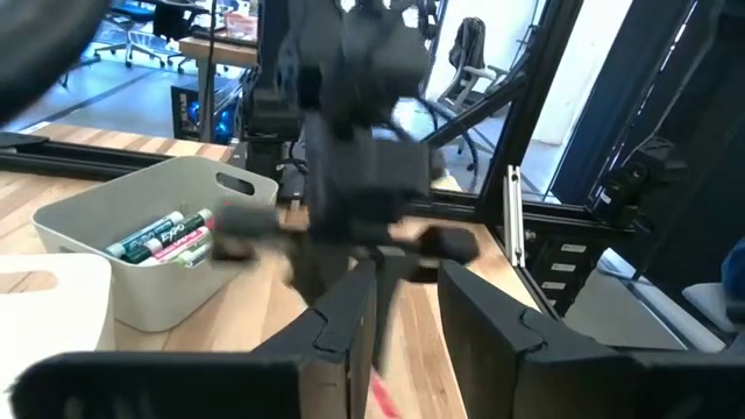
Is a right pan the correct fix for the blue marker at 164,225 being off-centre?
no

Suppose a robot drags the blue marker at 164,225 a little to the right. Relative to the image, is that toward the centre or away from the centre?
toward the centre

